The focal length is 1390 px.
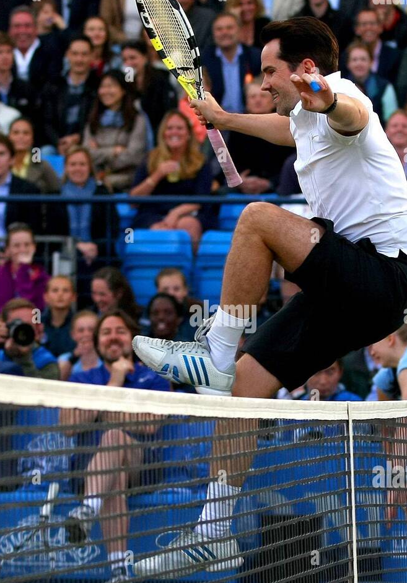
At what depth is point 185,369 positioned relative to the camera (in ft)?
19.6

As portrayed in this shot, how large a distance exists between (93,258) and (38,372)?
1.43 metres

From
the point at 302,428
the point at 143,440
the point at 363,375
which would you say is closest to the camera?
the point at 143,440

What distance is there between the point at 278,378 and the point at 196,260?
543 cm

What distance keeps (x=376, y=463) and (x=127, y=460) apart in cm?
192

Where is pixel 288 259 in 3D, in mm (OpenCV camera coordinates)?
(356, -133, 5833)

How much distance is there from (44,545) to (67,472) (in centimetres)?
24

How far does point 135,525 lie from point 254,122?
2.61m

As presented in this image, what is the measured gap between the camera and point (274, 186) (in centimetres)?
1237

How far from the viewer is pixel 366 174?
20.0 feet

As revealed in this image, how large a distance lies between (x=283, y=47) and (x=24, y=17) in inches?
331

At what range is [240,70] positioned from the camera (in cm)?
1303

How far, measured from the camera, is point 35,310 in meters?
10.9

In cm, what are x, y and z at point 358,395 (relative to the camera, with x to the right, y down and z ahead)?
(120, 80, 1070)

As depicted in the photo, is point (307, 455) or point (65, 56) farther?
point (65, 56)

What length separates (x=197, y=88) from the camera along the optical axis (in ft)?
22.0

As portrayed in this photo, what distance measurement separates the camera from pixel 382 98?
12775 millimetres

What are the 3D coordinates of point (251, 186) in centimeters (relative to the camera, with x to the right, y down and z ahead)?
(41, -91, 1205)

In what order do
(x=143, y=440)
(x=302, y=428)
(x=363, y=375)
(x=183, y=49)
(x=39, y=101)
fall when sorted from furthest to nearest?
(x=39, y=101) → (x=363, y=375) → (x=183, y=49) → (x=302, y=428) → (x=143, y=440)

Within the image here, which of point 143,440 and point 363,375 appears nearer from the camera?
point 143,440

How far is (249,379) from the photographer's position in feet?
20.4

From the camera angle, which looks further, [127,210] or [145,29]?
[127,210]

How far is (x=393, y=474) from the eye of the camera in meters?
6.30
